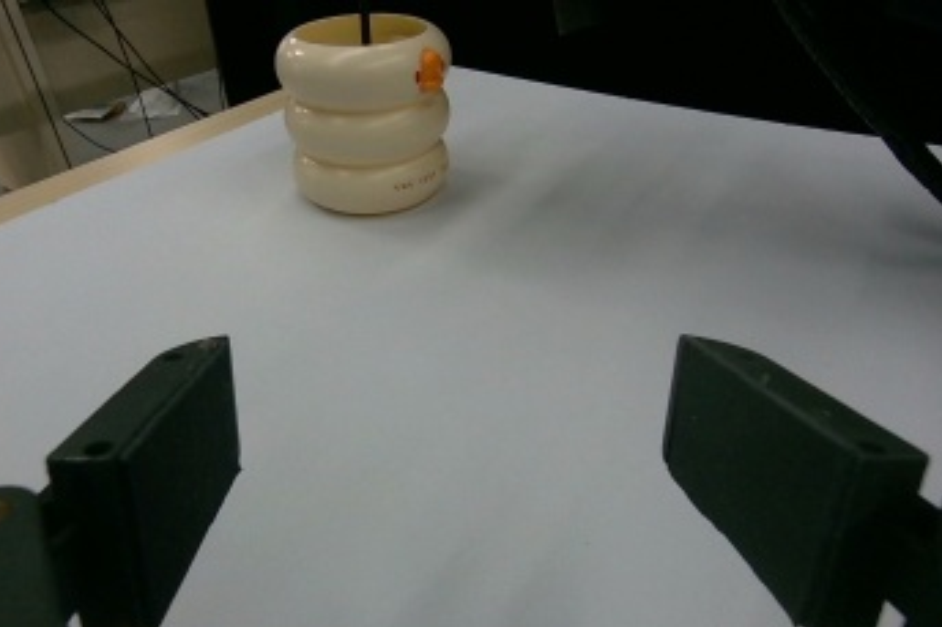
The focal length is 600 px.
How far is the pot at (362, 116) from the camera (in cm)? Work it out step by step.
True size ≈ 9.6 cm
Opposite edges: (286, 114), (447, 114)
Apparent size = 447 - 286 = 161 px
Depth = focal length × true size / apparent size = 600 × 9.6 / 161 = 35.8 cm
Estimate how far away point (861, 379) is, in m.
0.259
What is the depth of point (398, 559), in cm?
19.8
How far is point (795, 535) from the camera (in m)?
0.072
